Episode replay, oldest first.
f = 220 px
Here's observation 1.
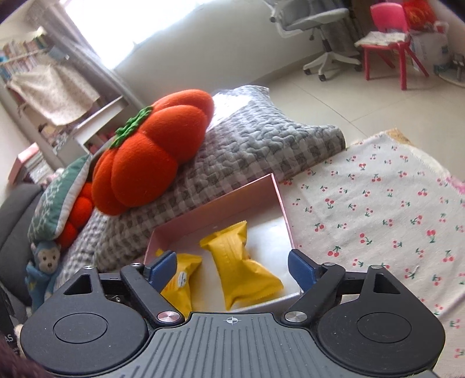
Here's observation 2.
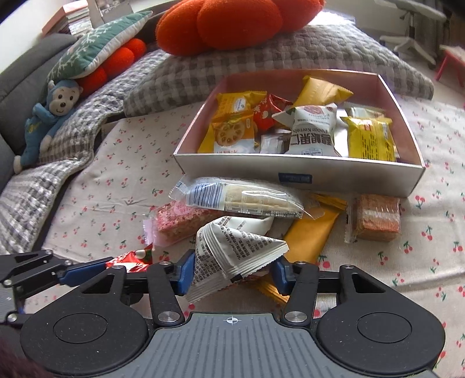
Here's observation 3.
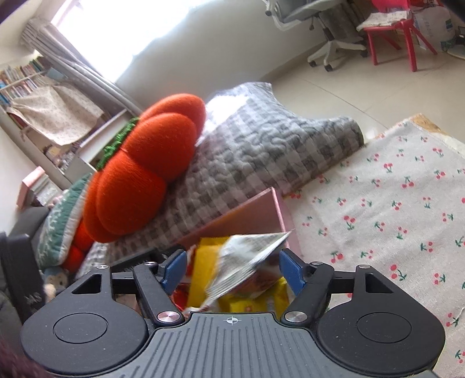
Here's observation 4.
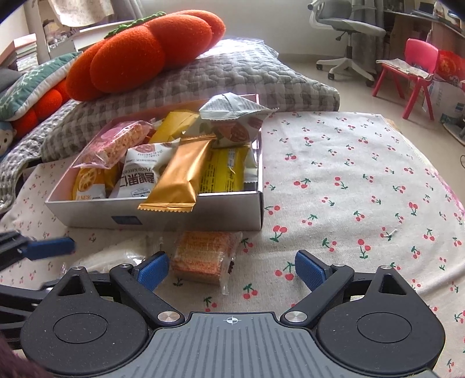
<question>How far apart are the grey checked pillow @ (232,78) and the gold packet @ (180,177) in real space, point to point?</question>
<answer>That's roughly 24.6 cm.</answer>
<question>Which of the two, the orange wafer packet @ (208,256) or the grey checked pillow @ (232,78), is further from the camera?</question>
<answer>The grey checked pillow is farther.</answer>
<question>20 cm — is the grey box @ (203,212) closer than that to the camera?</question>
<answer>Yes</answer>
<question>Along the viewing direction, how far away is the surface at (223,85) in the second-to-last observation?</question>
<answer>Around 185.2 cm.</answer>
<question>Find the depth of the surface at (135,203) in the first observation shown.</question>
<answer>Looks like 39.7 cm.</answer>
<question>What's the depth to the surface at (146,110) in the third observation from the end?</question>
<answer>I'd say 39.7 cm.</answer>
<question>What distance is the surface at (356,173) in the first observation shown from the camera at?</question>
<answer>Approximately 29.3 cm.</answer>
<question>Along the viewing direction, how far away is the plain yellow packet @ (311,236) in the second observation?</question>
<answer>Roughly 16.9 cm from the viewpoint.</answer>
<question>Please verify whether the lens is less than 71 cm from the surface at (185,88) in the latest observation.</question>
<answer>Yes</answer>
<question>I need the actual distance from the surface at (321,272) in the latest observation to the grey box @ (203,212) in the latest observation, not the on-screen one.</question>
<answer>Looks like 10.3 cm.</answer>
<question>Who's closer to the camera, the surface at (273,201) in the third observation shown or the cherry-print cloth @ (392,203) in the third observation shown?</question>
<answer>The cherry-print cloth @ (392,203) in the third observation shown is the nearer one.</answer>
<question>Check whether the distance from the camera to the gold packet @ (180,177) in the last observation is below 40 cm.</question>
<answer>Yes</answer>
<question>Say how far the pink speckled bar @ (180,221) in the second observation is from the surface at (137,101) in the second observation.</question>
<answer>I get 32.9 cm.</answer>
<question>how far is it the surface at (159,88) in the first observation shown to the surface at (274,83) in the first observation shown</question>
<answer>It comes to 111.7 cm.</answer>
